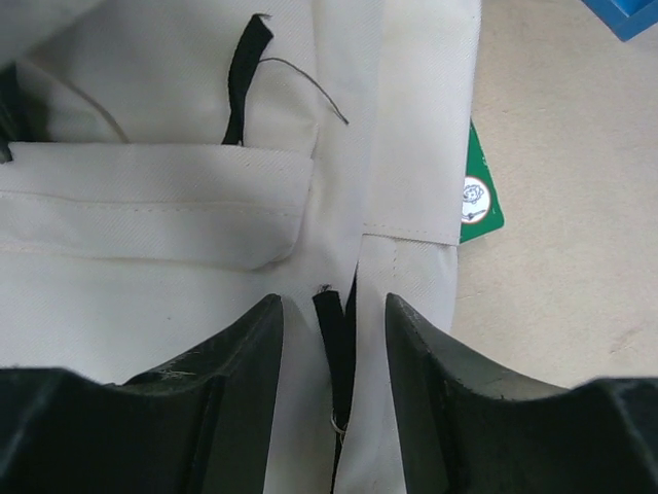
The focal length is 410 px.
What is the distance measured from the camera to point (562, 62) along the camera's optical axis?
239mm

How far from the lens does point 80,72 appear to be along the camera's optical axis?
0.145m

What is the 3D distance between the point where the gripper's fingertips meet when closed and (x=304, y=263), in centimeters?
1.8

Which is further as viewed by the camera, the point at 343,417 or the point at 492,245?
the point at 492,245

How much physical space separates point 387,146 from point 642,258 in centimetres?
19.3

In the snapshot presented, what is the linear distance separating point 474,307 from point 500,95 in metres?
0.122

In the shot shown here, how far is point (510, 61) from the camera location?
0.232 m

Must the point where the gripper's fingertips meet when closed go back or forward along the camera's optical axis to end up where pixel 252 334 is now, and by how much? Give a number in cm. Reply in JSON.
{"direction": "back", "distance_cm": 4.9}

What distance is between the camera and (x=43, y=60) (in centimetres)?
14.3

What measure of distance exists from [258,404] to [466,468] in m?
0.051

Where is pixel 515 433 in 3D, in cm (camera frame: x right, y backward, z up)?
(2.0, -4.5, -2.0)

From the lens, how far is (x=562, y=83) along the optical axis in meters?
0.239

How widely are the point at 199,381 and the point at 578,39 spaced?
0.936ft

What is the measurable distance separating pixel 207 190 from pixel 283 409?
0.086 m

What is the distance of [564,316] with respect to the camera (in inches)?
9.22

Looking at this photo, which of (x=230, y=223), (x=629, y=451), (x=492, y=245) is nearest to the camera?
(x=629, y=451)

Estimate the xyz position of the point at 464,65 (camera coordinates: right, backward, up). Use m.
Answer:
(0.054, -0.170, 0.080)

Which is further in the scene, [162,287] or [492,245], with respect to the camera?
[492,245]

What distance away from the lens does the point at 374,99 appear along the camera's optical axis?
160mm

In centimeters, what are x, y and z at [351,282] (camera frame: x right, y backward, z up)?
(0.5, -15.8, -1.1)

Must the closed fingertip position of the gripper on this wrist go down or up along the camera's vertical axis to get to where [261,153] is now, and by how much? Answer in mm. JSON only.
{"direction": "up", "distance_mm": 53}

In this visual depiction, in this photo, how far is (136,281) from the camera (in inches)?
5.91

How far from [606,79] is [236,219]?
0.244m

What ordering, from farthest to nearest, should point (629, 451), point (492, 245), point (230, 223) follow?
point (492, 245) > point (230, 223) > point (629, 451)

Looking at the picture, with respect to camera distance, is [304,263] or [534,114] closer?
[304,263]

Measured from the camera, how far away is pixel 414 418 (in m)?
0.085

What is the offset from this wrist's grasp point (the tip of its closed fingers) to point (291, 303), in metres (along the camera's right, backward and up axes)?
(-0.016, -0.006, -0.001)
